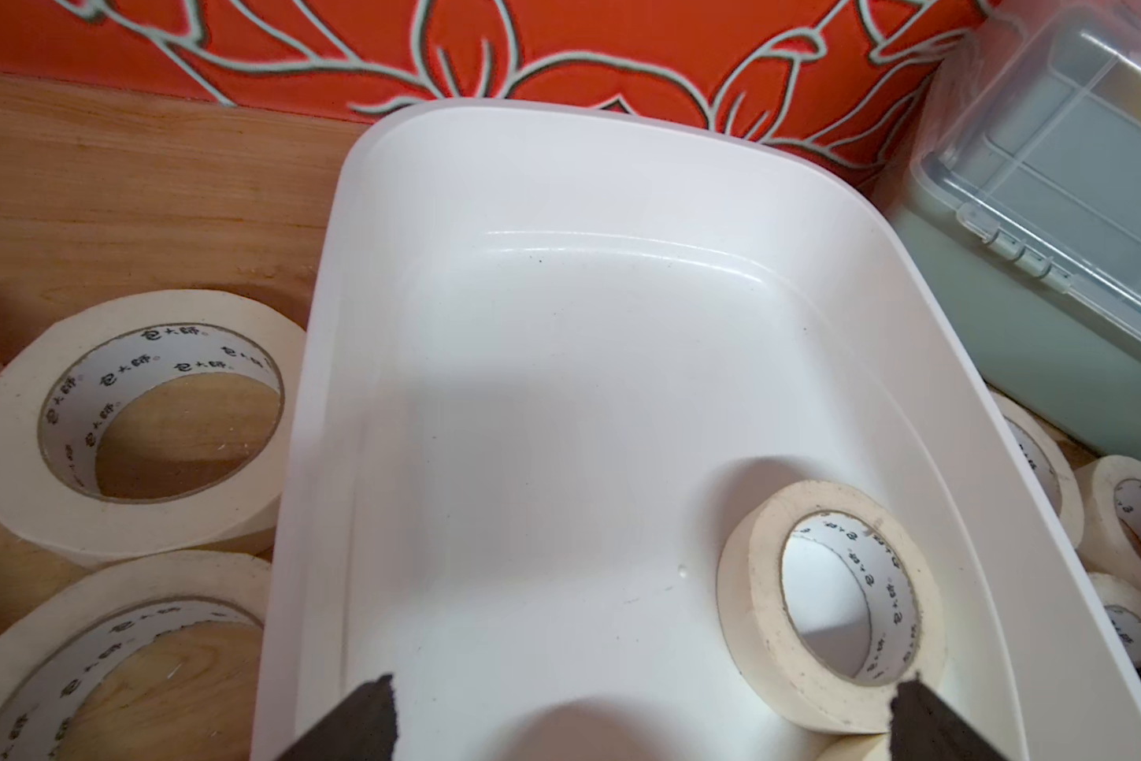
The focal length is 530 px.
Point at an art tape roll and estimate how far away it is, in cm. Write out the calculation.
Pixel: (146, 339)
Opposite edges: (113, 561), (151, 292)
Span in the image = √((151 − 113)² + (561 − 292)²) = 272 px
True span ≈ 11.3 cm
Depth = focal length × true span ÷ span in the image = 530 × 11.3 ÷ 272 = 22.0 cm
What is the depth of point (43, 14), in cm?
30.7
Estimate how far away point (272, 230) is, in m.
0.314
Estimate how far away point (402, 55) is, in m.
0.368
